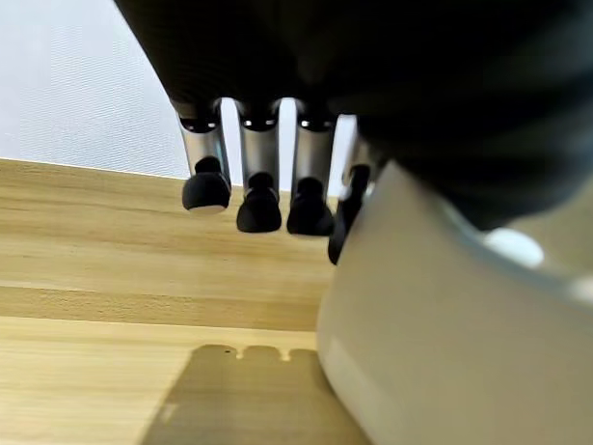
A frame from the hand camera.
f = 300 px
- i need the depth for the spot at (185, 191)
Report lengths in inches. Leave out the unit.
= 3.7
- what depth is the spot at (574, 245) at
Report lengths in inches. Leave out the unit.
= 7.4
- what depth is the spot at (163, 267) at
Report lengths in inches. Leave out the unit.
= 4.4
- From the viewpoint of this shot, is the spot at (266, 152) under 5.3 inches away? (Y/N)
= Y
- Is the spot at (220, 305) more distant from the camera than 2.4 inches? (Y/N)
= Y
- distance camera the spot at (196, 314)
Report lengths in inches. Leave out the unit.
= 4.2
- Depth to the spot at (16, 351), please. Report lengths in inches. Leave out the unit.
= 3.4
